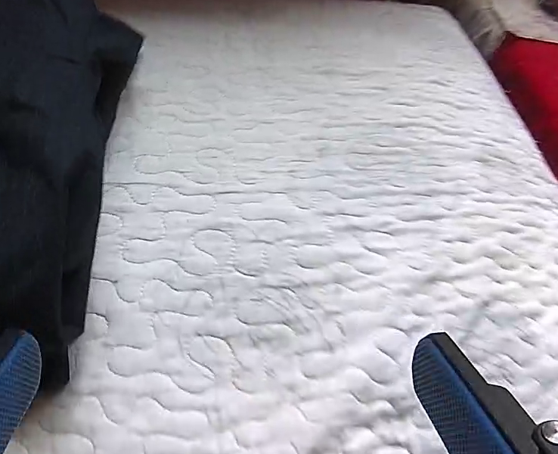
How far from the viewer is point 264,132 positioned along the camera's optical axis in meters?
0.295

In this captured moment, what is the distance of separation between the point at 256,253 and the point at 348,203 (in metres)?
0.064

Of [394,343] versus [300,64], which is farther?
[300,64]

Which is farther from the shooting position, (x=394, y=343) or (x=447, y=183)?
(x=447, y=183)

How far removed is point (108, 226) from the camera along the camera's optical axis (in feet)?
0.778

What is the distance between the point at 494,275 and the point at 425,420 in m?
0.100

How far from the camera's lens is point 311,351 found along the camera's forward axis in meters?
0.212

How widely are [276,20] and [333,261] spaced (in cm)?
25.6

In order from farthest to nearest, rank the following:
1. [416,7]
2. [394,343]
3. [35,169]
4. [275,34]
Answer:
[416,7] → [275,34] → [394,343] → [35,169]

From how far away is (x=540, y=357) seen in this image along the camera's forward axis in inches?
9.00

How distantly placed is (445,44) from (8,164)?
0.404 meters

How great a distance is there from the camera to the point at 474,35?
0.573 meters

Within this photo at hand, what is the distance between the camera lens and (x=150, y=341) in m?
0.203

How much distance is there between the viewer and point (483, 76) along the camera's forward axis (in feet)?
1.296

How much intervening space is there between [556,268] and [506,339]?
7.7 centimetres

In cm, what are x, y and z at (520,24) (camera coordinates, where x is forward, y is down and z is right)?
(53.7, -26.8, 34.2)

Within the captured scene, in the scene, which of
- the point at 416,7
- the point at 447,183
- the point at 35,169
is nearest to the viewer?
the point at 35,169

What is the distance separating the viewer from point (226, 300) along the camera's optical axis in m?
0.222

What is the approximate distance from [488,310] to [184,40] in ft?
0.988

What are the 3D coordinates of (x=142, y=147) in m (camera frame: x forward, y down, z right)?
(0.276, -0.049, -0.084)

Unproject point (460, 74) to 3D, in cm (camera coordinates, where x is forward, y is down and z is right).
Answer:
(38.3, -13.3, 16.7)

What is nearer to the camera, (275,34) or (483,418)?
(483,418)

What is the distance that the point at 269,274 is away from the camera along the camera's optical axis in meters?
0.233
